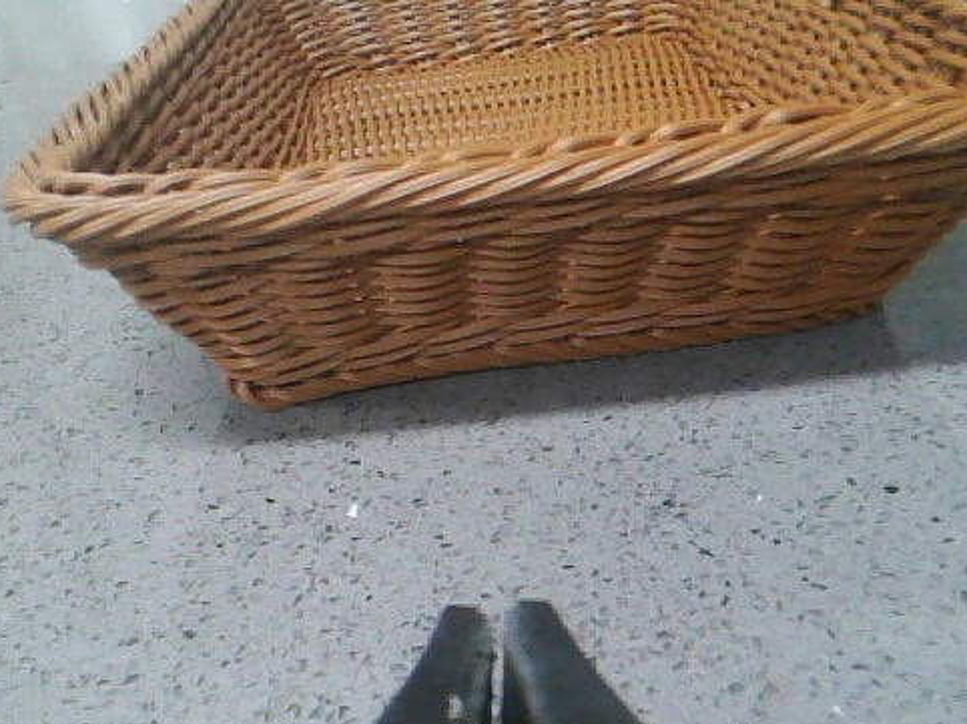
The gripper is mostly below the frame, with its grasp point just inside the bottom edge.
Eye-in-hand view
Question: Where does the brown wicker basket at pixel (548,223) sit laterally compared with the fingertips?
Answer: right: 1.4 centimeters

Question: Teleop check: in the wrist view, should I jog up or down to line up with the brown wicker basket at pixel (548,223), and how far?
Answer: up: 4.2 centimeters

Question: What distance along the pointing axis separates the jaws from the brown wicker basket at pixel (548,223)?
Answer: about 11.3 centimeters

